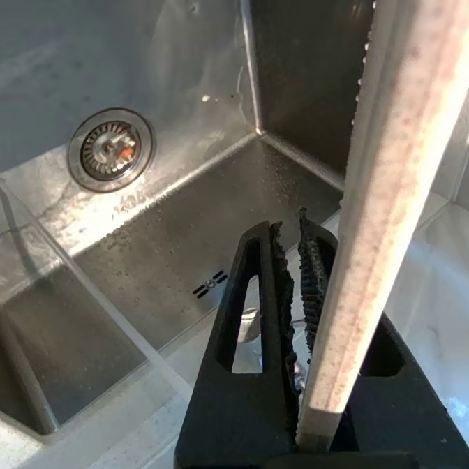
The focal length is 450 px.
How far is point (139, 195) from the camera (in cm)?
65.1
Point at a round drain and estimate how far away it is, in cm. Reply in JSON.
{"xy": [110, 145], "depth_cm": 57.8}
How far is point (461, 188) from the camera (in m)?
0.789
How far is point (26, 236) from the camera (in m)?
0.572
